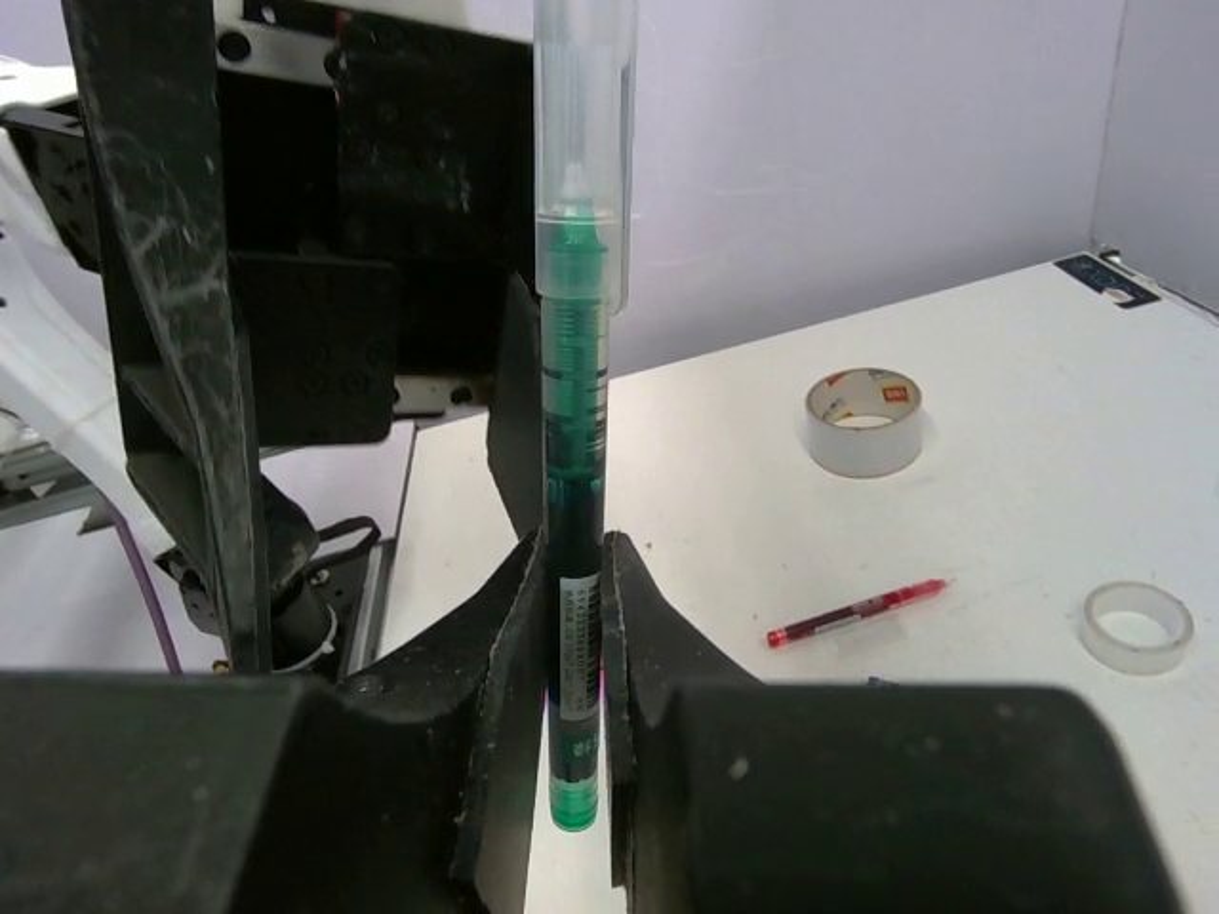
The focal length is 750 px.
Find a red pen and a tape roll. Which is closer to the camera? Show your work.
Red pen: at (869, 608), depth: about 46.2 cm
Tape roll: at (886, 446), depth: about 54.2 cm
Compare the depths: 46.2 < 54.2
Closer: red pen
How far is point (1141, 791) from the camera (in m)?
0.350
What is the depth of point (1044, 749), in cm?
3.3
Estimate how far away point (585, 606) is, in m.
0.126
